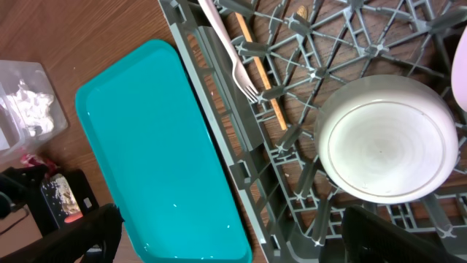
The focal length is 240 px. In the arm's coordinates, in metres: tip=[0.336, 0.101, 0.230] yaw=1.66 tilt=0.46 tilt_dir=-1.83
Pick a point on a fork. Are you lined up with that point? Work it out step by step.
Fork: at (242, 79)
Going straight down, the gripper lands at: (311, 113)
Offset right in the image ≈ -0.085 m
Offset up in the image ≈ 0.040 m
Image right, in the arm's axes = (cos(yaw), sin(yaw)) = (cos(1.66), sin(1.66)) = (-0.089, 0.996)
Image up, in the arm's axes = (-sin(yaw), cos(yaw)) = (-0.996, -0.089)
Move = offset right · image right + offset up · image up = -0.085 · (-0.089, 0.996) + 0.040 · (-0.996, -0.089) = (-0.032, -0.088) m
Goal = tip + move = (0.336, 0.101) + (-0.032, -0.088) = (0.304, 0.013) m
Distance to move = √((-0.032)² + (-0.088)²) = 0.094 m
Lined up (within 0.02 m)? 0.094 ≥ 0.02, so no
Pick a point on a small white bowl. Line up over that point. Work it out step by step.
Small white bowl: at (387, 134)
Going straight down, the gripper lands at: (311, 113)
Offset right in the image ≈ 0.070 m
Offset up in the image ≈ 0.006 m, ignoring height (the point only appears below the landing spot because of the viewpoint)
Image right, in the arm's axes = (cos(yaw), sin(yaw)) = (cos(1.66), sin(1.66)) = (-0.089, 0.996)
Image up, in the arm's axes = (-sin(yaw), cos(yaw)) = (-0.996, -0.089)
Move = offset right · image right + offset up · image up = 0.070 · (-0.089, 0.996) + 0.006 · (-0.996, -0.089) = (-0.012, 0.069) m
Goal = tip + move = (0.336, 0.101) + (-0.012, 0.069) = (0.324, 0.170) m
Distance to move = √((-0.012)² + 0.069²) = 0.070 m
Lined up already (within 0.02 m)? 0.070 ≥ 0.02, so no
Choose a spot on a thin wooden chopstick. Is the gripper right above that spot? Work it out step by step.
Thin wooden chopstick: at (241, 18)
Going straight down, the gripper lands at: (311, 113)
Offset right in the image ≈ -0.084 m
Offset up in the image ≈ 0.111 m
Image right, in the arm's axes = (cos(yaw), sin(yaw)) = (cos(1.66), sin(1.66)) = (-0.089, 0.996)
Image up, in the arm's axes = (-sin(yaw), cos(yaw)) = (-0.996, -0.089)
Move = offset right · image right + offset up · image up = -0.084 · (-0.089, 0.996) + 0.111 · (-0.996, -0.089) = (-0.103, -0.094) m
Goal = tip + move = (0.336, 0.101) + (-0.103, -0.094) = (0.233, 0.007) m
Distance to move = √((-0.103)² + (-0.094)²) = 0.139 m
Lined up (within 0.02 m)? 0.139 ≥ 0.02, so no
